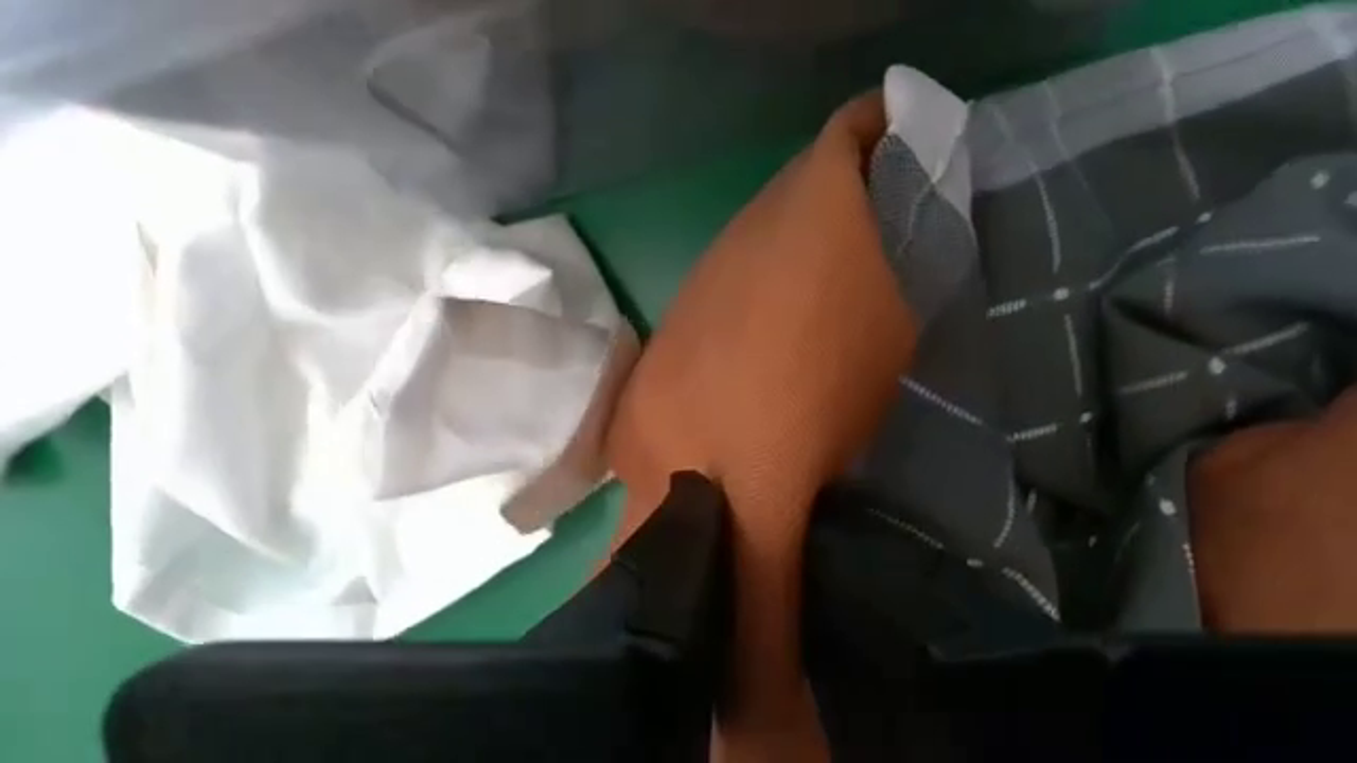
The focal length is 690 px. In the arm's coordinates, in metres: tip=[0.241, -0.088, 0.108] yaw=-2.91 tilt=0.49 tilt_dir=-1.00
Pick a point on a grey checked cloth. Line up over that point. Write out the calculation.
Grey checked cloth: pixel (1118, 204)
Spot straight below the gripper: (748, 508)
Gap right in the image ~ 0.094 m
Gap up in the image ~ 0.077 m
Image right, in the arm's axes = (cos(yaw), sin(yaw)) = (cos(-2.91), sin(-2.91)) = (-0.973, -0.230)
Image up, in the arm's axes = (-sin(yaw), cos(yaw)) = (0.230, -0.973)
Move = gap right * image right + gap up * image up = 0.094 * (-0.973, -0.230) + 0.077 * (0.230, -0.973) = (-0.074, -0.097) m
New position = tip + move = (0.241, -0.088) + (-0.074, -0.097) = (0.167, -0.185) m
Distance to move = sqrt((-0.074)**2 + (-0.097)**2) = 0.122 m
Lined up before the move (within 0.02 m)? 0.122 >= 0.02, so no
